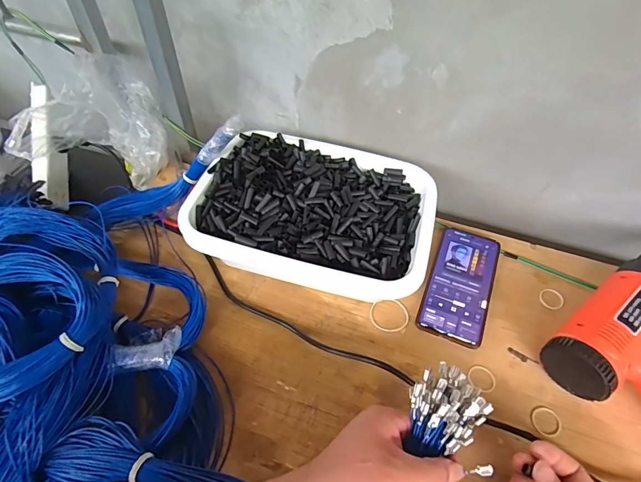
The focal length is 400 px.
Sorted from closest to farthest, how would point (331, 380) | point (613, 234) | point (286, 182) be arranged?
1. point (331, 380)
2. point (286, 182)
3. point (613, 234)

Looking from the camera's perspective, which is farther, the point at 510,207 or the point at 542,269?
the point at 510,207

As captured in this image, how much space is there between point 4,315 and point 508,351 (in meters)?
0.550

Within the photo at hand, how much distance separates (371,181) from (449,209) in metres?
0.178

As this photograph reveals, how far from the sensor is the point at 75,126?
2.009 ft

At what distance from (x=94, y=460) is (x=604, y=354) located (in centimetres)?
48.6

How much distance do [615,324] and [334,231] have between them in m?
0.310

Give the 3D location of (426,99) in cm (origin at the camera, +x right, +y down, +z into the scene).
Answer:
(14.2, -19.1, 54.0)

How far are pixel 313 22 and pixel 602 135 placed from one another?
0.385 metres

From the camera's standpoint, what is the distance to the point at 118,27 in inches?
23.74

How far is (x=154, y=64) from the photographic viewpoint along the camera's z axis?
532 millimetres

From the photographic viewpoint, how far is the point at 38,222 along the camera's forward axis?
0.455 m

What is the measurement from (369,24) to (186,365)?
450 millimetres

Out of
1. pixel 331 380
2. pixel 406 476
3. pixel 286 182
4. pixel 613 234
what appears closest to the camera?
pixel 406 476

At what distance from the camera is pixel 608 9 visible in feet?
1.288

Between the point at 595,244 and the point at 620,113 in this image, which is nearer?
the point at 620,113

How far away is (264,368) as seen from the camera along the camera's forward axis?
45.0 cm

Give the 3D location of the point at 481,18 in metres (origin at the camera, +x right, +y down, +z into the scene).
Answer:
(0.178, -0.246, 0.443)

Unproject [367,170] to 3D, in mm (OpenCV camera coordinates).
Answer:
(65, -97, 548)

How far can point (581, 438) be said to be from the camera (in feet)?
1.356

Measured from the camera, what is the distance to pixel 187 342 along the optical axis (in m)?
0.448

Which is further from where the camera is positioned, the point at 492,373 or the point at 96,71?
the point at 96,71

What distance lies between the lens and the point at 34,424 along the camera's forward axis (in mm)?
364
